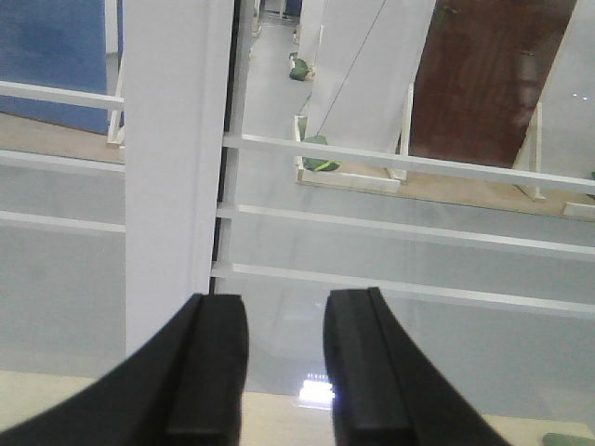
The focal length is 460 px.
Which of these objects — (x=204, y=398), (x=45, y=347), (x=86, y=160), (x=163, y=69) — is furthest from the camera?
(x=45, y=347)

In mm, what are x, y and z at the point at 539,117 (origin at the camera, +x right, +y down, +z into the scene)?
(211, -72, 387)

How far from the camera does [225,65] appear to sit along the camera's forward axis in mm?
348

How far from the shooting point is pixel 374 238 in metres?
0.42

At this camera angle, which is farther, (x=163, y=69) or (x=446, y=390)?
(x=163, y=69)

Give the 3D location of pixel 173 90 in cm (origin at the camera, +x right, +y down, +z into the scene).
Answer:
(-8.8, -8.8, 35.7)

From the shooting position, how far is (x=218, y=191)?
40.4 cm

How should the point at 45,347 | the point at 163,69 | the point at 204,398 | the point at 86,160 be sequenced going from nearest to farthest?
the point at 204,398 < the point at 163,69 < the point at 86,160 < the point at 45,347

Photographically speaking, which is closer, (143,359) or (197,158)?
(143,359)

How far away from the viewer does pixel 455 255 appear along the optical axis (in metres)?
0.43

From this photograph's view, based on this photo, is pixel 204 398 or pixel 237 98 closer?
pixel 204 398

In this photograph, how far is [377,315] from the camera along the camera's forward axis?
0.324 feet

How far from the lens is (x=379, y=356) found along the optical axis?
8.7cm

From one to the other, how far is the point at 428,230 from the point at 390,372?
35.3 cm

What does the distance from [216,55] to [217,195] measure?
11.7 cm

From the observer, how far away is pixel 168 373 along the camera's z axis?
0.08 m

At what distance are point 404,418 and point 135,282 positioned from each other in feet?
1.32

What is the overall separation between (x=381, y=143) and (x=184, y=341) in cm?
33.0

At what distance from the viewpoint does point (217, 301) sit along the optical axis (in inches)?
4.22

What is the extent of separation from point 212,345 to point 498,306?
436mm

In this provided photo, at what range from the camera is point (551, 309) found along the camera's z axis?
460 millimetres

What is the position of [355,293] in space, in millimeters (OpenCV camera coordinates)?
(17, 22, 113)

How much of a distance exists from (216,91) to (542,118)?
0.880ft
